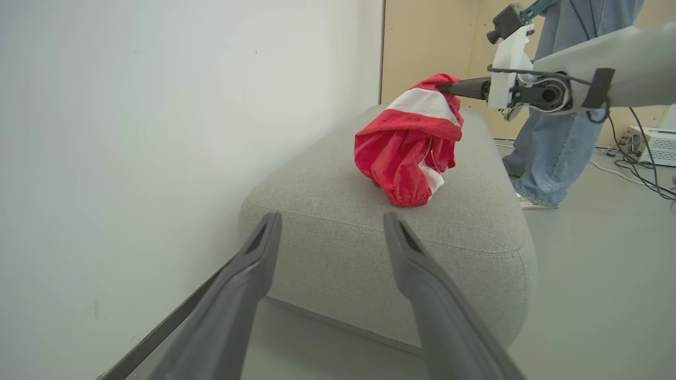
Along the viewing direction, how far away is pixel (364, 205)? Roughly is fine.
~0.47 m
I need to know if pixel (69, 315) is closer than 0.2 m to the camera. Yes or no?
No
What is the true 3D distance from pixel (364, 205) to pixel (372, 324)? Roughly is fine.
~0.24 m
Find the depth of pixel (133, 103). Roughly is fine.
~0.49 m
What's the camera's distance to pixel (149, 93)? Roughly is fine.
~0.52 m
How much distance separates the camera from pixel (276, 18)? Roughly is fine.
~0.79 m
Give me the depth of pixel (552, 337). Roughly is fine.
~0.62 m
